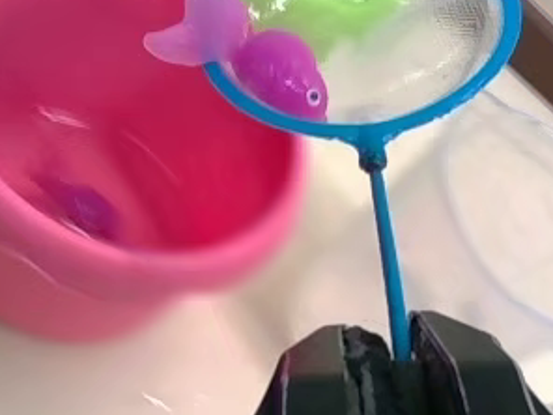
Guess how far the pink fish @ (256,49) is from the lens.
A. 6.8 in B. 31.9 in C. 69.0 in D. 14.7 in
A
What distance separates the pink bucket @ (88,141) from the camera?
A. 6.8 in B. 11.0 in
B
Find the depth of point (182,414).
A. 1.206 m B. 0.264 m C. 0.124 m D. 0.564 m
B
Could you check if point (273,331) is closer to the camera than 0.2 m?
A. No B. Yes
A
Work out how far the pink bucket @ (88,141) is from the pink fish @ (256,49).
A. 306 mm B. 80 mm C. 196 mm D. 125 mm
D
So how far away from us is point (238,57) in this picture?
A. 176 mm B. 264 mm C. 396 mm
A
